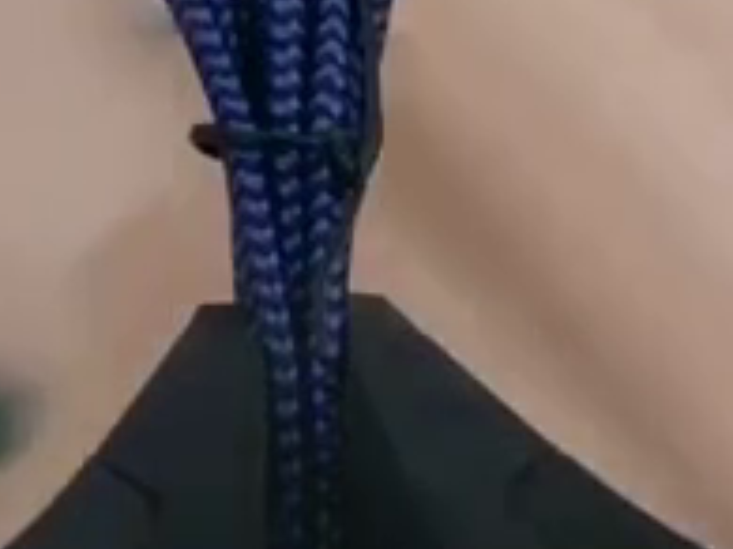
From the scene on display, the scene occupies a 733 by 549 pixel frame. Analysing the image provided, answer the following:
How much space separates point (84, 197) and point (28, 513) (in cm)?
7.4

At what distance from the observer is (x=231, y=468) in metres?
0.074

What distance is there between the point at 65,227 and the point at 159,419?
21.4 cm

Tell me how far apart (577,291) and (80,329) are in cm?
11.8

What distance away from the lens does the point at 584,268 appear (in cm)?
30.3

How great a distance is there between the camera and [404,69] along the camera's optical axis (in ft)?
0.986

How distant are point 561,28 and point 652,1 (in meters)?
0.024

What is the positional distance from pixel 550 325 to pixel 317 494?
0.211 m

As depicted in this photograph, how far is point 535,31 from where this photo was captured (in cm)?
30.6

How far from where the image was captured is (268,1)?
10.2 cm

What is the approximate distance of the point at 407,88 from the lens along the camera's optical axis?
0.986 ft

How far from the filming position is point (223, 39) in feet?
0.336

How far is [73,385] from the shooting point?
28.3 centimetres

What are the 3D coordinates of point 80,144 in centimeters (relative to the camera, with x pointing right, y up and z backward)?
(-6.9, 3.1, -28.7)

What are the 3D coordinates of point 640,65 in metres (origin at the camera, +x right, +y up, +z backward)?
(0.066, 0.052, -0.310)

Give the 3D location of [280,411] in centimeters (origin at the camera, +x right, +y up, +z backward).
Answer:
(-0.7, -1.0, -9.3)

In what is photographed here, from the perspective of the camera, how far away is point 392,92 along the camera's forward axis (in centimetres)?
30.0

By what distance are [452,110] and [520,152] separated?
0.019m
